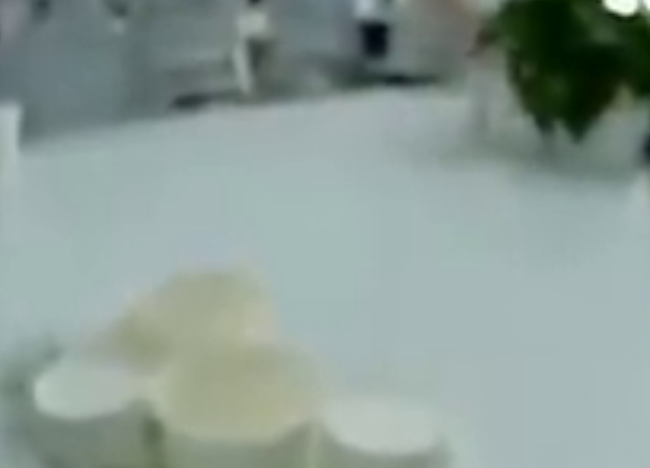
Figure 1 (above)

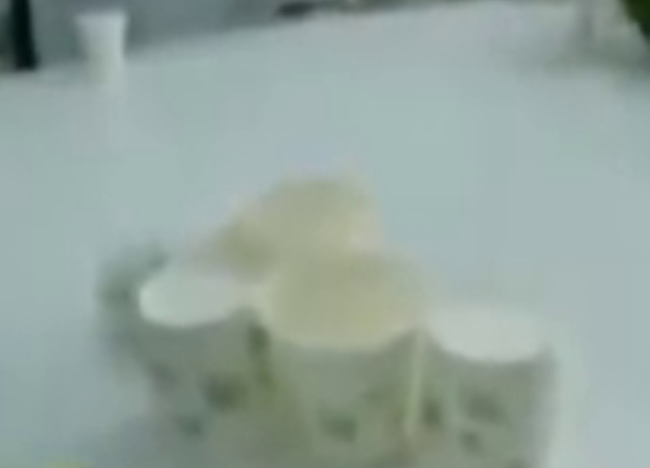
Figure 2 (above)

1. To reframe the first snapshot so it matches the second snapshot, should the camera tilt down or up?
down
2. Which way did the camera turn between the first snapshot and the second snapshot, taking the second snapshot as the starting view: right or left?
right
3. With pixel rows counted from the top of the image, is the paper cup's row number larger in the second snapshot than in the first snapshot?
no
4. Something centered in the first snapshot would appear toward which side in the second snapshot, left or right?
right
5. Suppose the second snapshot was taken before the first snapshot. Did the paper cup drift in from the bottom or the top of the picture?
the top
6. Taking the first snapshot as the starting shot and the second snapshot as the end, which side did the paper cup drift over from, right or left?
left
